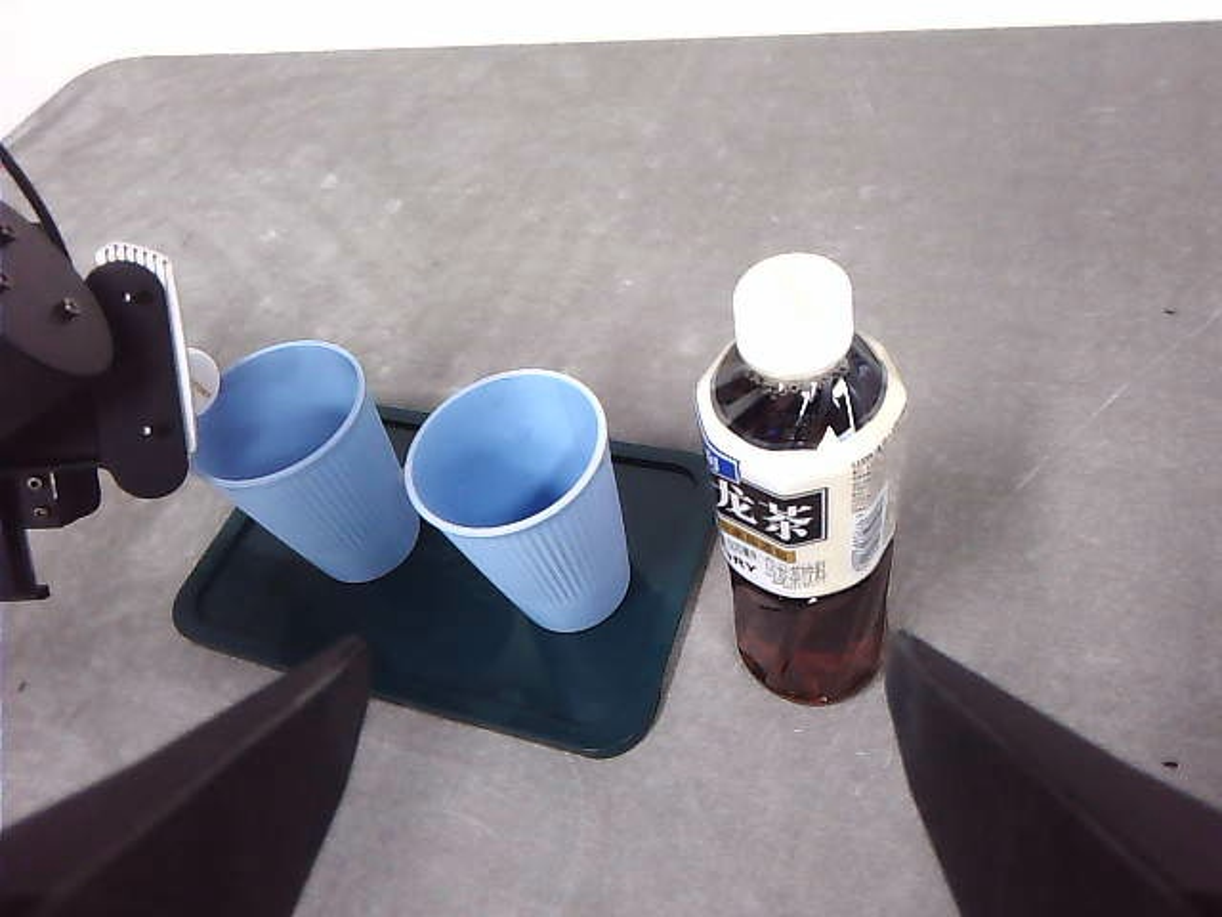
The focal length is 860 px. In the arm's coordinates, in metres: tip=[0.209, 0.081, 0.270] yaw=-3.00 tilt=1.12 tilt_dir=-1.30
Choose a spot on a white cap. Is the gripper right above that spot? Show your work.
White cap: at (795, 297)
Going straight down, the gripper lands: below the image
Error right in the image ≈ 0.034 m
Error up in the image ≈ 0.120 m
Image right, in the arm's axes = (cos(yaw), sin(yaw)) = (cos(-3.00), sin(-3.00)) = (-0.990, -0.141)
Image up, in the arm's axes = (-sin(yaw), cos(yaw)) = (0.141, -0.990)
Move = error right × image right + error up × image up = 0.034 × (-0.990, -0.141) + 0.120 × (0.141, -0.990) = (-0.017, -0.124) m
Goal = tip + move = (0.209, 0.081) + (-0.017, -0.124) = (0.192, -0.043) m
Length of the move = √((-0.017)² + (-0.124)²) = 0.125 m
Lined up (within 0.02 m)? 0.125 ≥ 0.02, so no
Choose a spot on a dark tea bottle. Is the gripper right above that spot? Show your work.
Dark tea bottle: at (799, 402)
Going straight down, the gripper lands: below the image
Error right in the image ≈ 0.031 m
Error up in the image ≈ 0.107 m
Image right, in the arm's axes = (cos(yaw), sin(yaw)) = (cos(-3.00), sin(-3.00)) = (-0.990, -0.141)
Image up, in the arm's axes = (-sin(yaw), cos(yaw)) = (0.141, -0.990)
Move = error right × image right + error up × image up = 0.031 × (-0.990, -0.141) + 0.107 × (0.141, -0.990) = (-0.016, -0.110) m
Goal = tip + move = (0.209, 0.081) + (-0.016, -0.110) = (0.193, -0.029) m
Length of the move = √((-0.016)² + (-0.110)²) = 0.111 m
Lined up (within 0.02 m)? 0.111 ≥ 0.02, so no
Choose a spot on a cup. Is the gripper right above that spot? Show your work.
Cup: at (506, 469)
Going straight down, the gripper lands: below the image
Error right in the image ≈ -0.100 m
Error up in the image ≈ 0.199 m
Image right, in the arm's axes = (cos(yaw), sin(yaw)) = (cos(-3.00), sin(-3.00)) = (-0.990, -0.141)
Image up, in the arm's axes = (-sin(yaw), cos(yaw)) = (0.141, -0.990)
Move = error right × image right + error up × image up = -0.100 × (-0.990, -0.141) + 0.199 × (0.141, -0.990) = (0.127, -0.183) m
Goal = tip + move = (0.209, 0.081) + (0.127, -0.183) = (0.336, -0.102) m
Length of the move = √(0.127² + (-0.183)²) = 0.223 m
Lined up (within 0.02 m)? 0.223 ≥ 0.02, so no
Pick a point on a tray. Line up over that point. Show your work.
Tray: at (461, 654)
Going straight down, the gripper lands: below the image
Error right in the image ≈ -0.139 m
Error up in the image ≈ 0.142 m
Image right, in the arm's axes = (cos(yaw), sin(yaw)) = (cos(-3.00), sin(-3.00)) = (-0.990, -0.141)
Image up, in the arm's axes = (-sin(yaw), cos(yaw)) = (0.141, -0.990)
Move = error right × image right + error up × image up = -0.139 × (-0.990, -0.141) + 0.142 × (0.141, -0.990) = (0.158, -0.121) m
Goal = tip + move = (0.209, 0.081) + (0.158, -0.121) = (0.367, -0.040) m
Length of the move = √(0.158² + (-0.121)²) = 0.199 m
Lined up to begin with (within 0.02 m)? 0.199 ≥ 0.02, so no
